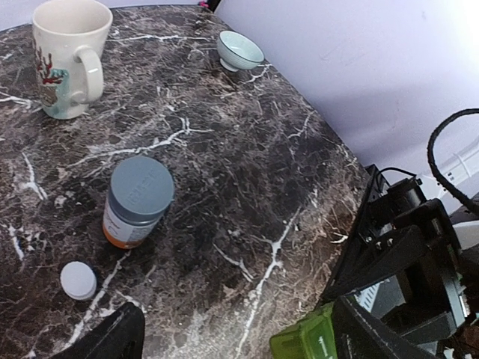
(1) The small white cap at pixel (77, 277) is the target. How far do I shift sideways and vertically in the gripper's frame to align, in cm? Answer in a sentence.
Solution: Aligning the claw with the small white cap at pixel (77, 277) in the gripper's own frame takes 12.8 centimeters to the left and 5.4 centimeters down.
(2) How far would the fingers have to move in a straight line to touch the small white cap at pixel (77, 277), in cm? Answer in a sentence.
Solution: Measured from the fingertips, the small white cap at pixel (77, 277) is 15.2 centimeters away.
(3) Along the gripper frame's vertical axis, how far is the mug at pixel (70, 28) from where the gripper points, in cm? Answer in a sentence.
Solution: The gripper's vertical error to the mug at pixel (70, 28), expressed in its own frame, is 16.2 centimeters up.
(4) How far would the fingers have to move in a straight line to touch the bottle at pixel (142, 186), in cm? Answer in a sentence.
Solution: Measured from the fingertips, the bottle at pixel (142, 186) is 13.0 centimeters away.
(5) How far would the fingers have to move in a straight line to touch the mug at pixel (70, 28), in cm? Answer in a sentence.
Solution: Measured from the fingertips, the mug at pixel (70, 28) is 33.9 centimeters away.
